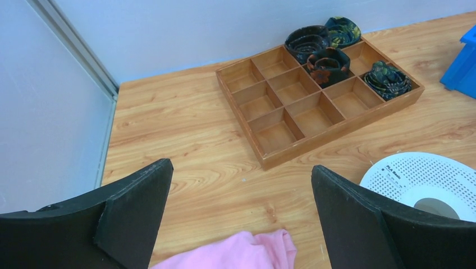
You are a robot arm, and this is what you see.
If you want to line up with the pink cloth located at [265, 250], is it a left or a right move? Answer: Right.
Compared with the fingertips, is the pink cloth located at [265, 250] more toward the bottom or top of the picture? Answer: The pink cloth located at [265, 250] is closer to the bottom edge than the fingertips.
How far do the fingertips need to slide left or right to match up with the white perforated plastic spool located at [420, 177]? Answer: 25.8 centimetres to the right to line up with the white perforated plastic spool located at [420, 177].
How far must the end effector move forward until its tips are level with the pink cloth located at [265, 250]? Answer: I'd say 1.8 centimetres.
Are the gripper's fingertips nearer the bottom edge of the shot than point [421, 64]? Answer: Yes.
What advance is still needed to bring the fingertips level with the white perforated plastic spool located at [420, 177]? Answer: 10.1 centimetres along the approach axis.
